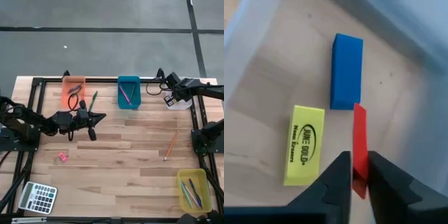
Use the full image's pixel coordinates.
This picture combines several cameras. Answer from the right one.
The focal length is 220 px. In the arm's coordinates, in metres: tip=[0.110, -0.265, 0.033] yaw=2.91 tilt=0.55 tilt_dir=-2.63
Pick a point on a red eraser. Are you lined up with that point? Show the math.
Red eraser: pixel (359, 147)
Going straight down, the gripper lands at: (327, 149)
Gap right in the image ~ -0.007 m (measured in the arm's xy plane; from this camera angle, the point appears right of the landing spot)
Gap up in the image ~ 0.008 m
Image right, in the arm's axes = (cos(yaw), sin(yaw)) = (cos(2.91), sin(2.91)) = (-0.973, 0.230)
Image up, in the arm's axes = (-sin(yaw), cos(yaw)) = (-0.230, -0.973)
Move = gap right * image right + gap up * image up = -0.007 * (-0.973, 0.230) + 0.008 * (-0.230, -0.973) = (0.005, -0.009) m
Goal = tip + move = (0.110, -0.265) + (0.005, -0.009) = (0.115, -0.274) m
Distance to move = sqrt(0.005**2 + (-0.009)**2) = 0.010 m
Lined up (within 0.02 m)? 0.010 < 0.02, so yes
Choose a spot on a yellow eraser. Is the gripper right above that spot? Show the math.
Yellow eraser: pixel (303, 144)
Going straight down, the gripper lands at: (327, 149)
Gap right in the image ~ -0.019 m
Gap up in the image ~ 0.005 m
Image right, in the arm's axes = (cos(yaw), sin(yaw)) = (cos(2.91), sin(2.91)) = (-0.973, 0.230)
Image up, in the arm's axes = (-sin(yaw), cos(yaw)) = (-0.230, -0.973)
Move = gap right * image right + gap up * image up = -0.019 * (-0.973, 0.230) + 0.005 * (-0.230, -0.973) = (0.017, -0.009) m
Goal = tip + move = (0.110, -0.265) + (0.017, -0.009) = (0.127, -0.274) m
Distance to move = sqrt(0.017**2 + (-0.009)**2) = 0.019 m
Lined up (within 0.02 m)? 0.019 < 0.02, so yes
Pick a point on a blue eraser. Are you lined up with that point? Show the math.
Blue eraser: pixel (346, 71)
Going straight down, the gripper lands at: (327, 149)
Gap right in the image ~ 0.008 m
Gap up in the image ~ 0.051 m
Image right, in the arm's axes = (cos(yaw), sin(yaw)) = (cos(2.91), sin(2.91)) = (-0.973, 0.230)
Image up, in the arm's axes = (-sin(yaw), cos(yaw)) = (-0.230, -0.973)
Move = gap right * image right + gap up * image up = 0.008 * (-0.973, 0.230) + 0.051 * (-0.230, -0.973) = (-0.020, -0.048) m
Goal = tip + move = (0.110, -0.265) + (-0.020, -0.048) = (0.090, -0.313) m
Distance to move = sqrt((-0.020)**2 + (-0.048)**2) = 0.052 m
Lined up (within 0.02 m)? 0.052 >= 0.02, so no
